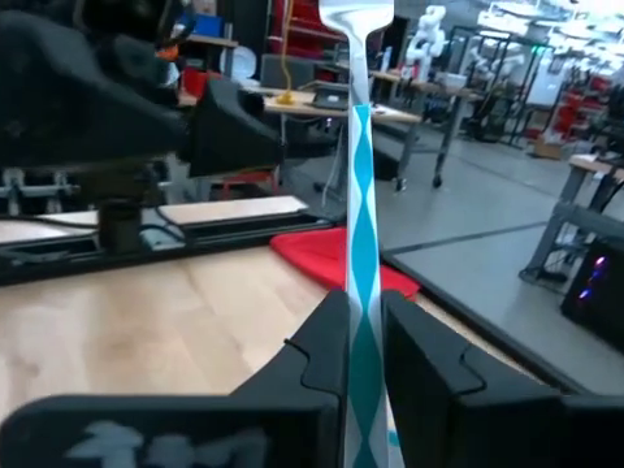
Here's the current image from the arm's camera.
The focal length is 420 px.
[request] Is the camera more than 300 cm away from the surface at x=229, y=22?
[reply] Yes.
